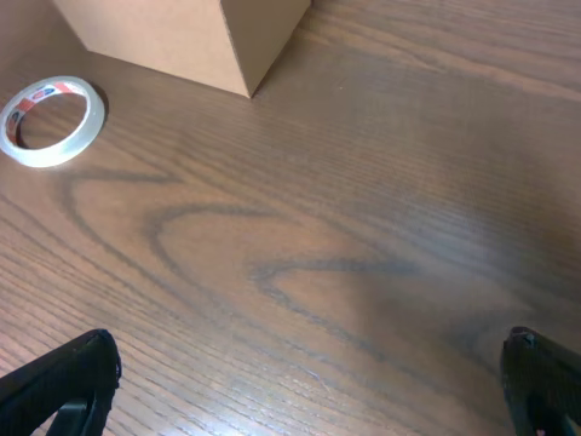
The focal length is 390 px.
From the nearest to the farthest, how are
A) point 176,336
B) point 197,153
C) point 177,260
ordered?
point 176,336 < point 177,260 < point 197,153

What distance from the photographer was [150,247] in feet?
0.98

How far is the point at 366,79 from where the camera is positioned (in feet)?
1.12

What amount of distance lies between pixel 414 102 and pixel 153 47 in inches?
9.08

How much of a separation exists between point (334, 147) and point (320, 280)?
0.11m

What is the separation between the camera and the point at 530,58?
330mm

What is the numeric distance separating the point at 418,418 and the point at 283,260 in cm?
13.0

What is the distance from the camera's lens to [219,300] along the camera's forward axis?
0.28 meters

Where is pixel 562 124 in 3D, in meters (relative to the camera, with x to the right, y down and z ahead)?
(0.215, -0.074, 0.299)

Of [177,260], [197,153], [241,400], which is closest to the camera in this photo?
[241,400]

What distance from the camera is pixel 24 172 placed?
345 mm

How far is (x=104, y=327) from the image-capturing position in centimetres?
27.8

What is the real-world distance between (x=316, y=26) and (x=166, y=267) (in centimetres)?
26.5

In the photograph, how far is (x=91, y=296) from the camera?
0.29 m

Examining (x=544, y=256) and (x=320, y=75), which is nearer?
(x=544, y=256)

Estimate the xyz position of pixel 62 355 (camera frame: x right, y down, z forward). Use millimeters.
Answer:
(-45, 27, 79)

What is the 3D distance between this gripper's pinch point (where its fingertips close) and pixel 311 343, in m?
0.17

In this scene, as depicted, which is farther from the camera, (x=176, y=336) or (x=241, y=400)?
(x=176, y=336)

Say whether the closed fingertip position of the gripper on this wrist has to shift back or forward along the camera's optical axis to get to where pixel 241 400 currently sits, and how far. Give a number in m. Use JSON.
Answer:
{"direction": "forward", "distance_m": 0.151}

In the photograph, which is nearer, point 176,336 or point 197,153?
point 176,336

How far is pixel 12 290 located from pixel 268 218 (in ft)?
0.65

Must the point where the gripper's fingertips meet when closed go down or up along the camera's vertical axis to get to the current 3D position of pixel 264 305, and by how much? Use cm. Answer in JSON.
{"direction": "down", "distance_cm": 2.5}

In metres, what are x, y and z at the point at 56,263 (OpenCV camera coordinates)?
(-0.178, 0.034, 0.304)

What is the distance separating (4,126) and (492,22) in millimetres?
452

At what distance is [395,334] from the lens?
9.85 inches

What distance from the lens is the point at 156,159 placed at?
13.11 inches

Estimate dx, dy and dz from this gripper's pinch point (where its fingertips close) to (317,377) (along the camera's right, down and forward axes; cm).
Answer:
(1.4, 6.5, 15.1)
